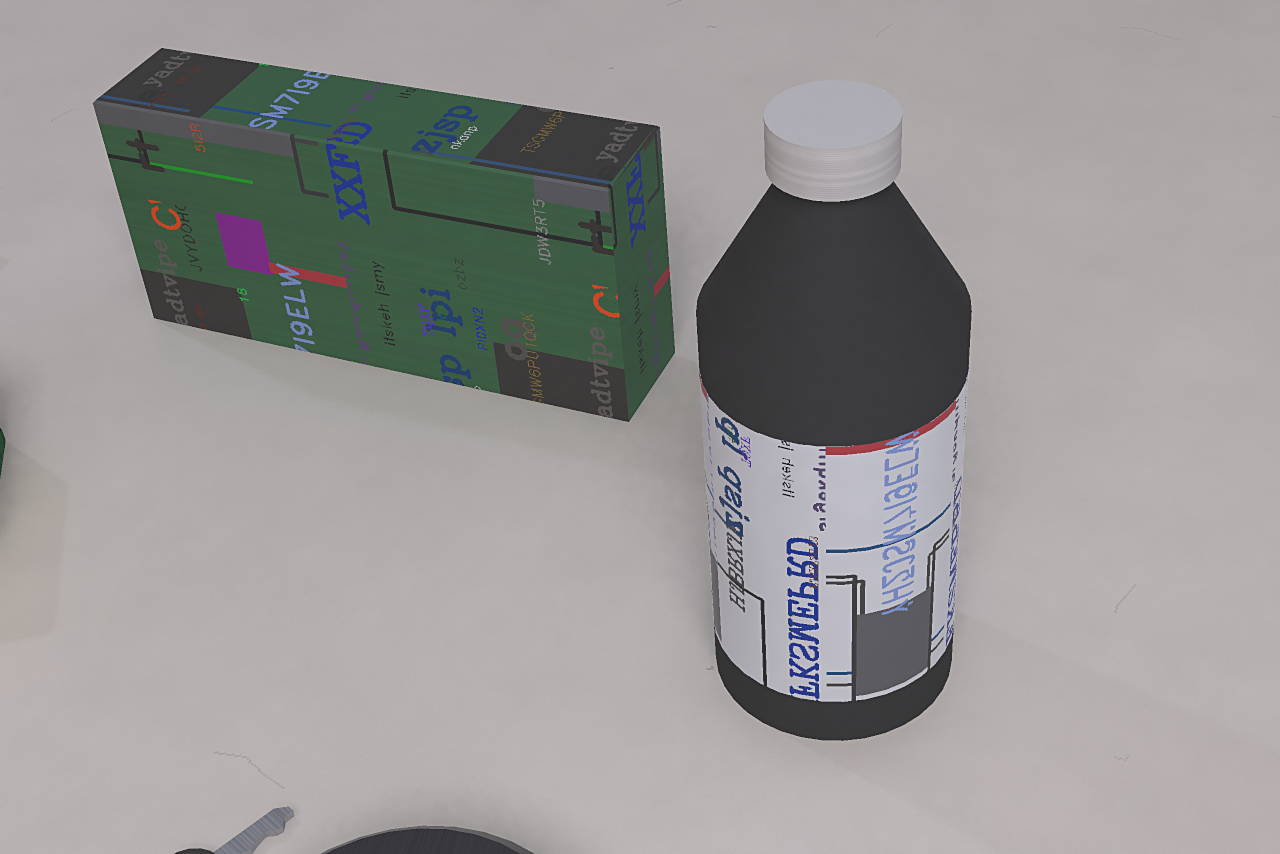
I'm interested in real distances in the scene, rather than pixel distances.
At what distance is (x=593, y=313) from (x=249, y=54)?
1.031ft

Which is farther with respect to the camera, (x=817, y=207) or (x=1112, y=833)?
(x=1112, y=833)

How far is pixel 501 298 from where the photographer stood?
0.578 m

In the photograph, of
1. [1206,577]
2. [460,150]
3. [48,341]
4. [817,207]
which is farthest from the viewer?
[48,341]

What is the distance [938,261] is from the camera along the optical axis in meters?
0.419

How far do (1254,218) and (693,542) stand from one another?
25.6 centimetres

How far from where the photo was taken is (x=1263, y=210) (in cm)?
66.0

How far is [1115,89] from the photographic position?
2.406 ft

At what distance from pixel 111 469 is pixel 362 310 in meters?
0.095

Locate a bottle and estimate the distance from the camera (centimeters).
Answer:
[833,429], 41.5 centimeters

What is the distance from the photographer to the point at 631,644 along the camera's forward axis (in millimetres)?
513

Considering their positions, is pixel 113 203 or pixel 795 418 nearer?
pixel 795 418

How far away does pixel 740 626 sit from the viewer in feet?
1.547

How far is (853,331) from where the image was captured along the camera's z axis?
0.406m

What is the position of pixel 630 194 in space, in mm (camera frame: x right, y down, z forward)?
(-3, -69, 551)

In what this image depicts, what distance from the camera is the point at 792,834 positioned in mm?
458

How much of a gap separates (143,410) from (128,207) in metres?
0.070

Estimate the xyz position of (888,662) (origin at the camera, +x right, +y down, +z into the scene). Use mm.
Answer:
(63, 59, 465)
